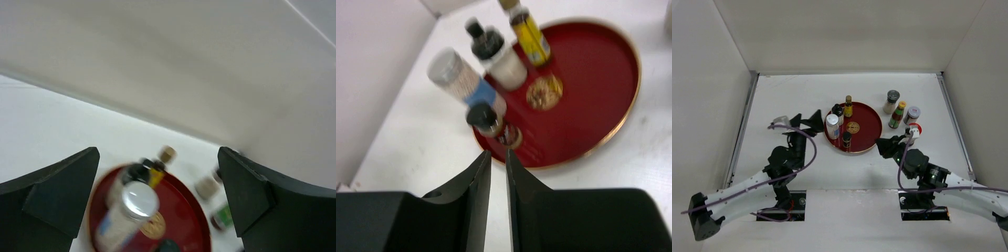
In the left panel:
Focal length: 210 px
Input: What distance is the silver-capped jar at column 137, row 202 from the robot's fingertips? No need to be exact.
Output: roughly 7 inches
